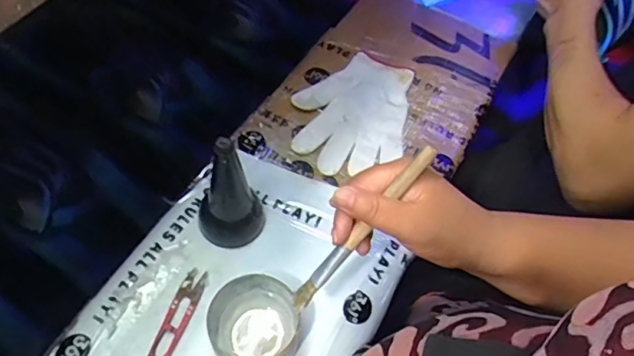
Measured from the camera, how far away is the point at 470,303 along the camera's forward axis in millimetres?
632

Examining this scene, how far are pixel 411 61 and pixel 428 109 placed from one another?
0.274 ft

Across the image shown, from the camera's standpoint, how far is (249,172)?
23.21 inches

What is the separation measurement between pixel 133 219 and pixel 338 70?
0.331 m

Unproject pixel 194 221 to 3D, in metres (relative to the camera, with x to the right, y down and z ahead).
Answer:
(-0.132, 0.047, 0.556)

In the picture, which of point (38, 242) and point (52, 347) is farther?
point (38, 242)

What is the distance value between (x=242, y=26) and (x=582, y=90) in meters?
0.470

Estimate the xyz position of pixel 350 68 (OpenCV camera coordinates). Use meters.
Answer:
(0.045, -0.149, 0.705)

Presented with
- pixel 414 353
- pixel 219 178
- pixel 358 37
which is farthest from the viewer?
pixel 358 37

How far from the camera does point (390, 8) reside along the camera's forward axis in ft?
2.593

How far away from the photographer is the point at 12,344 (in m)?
0.535

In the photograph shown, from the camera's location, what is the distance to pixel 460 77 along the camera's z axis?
2.425 feet

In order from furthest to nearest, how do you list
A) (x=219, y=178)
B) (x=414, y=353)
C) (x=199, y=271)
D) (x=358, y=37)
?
(x=358, y=37)
(x=199, y=271)
(x=219, y=178)
(x=414, y=353)

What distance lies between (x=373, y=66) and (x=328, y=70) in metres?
0.061

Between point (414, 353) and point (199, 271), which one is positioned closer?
point (414, 353)

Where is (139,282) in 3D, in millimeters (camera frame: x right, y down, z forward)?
(-177, 104, 512)

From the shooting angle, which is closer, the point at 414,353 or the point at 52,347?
the point at 414,353

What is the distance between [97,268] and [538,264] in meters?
0.462

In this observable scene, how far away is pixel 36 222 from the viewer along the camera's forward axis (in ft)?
1.828

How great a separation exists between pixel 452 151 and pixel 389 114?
0.093 meters

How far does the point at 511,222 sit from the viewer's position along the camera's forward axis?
384 mm

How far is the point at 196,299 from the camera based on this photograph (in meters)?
0.510

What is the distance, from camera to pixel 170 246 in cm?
53.7
